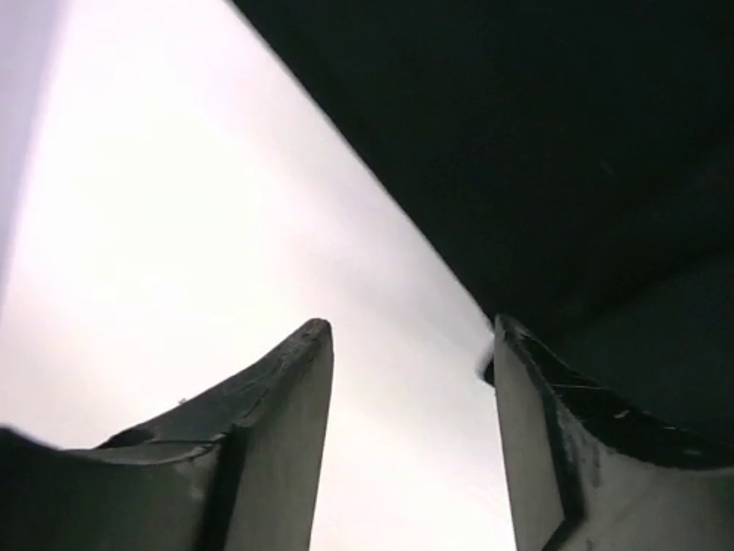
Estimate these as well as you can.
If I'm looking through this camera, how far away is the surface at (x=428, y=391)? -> 22.4 cm
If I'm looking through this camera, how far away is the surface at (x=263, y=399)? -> 9.3 cm
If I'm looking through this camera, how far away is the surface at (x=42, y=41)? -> 28.5 cm
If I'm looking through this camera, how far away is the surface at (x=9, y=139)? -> 31.2 cm
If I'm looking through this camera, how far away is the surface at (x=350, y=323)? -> 23.5 cm
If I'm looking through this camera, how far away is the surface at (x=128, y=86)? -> 26.3 cm
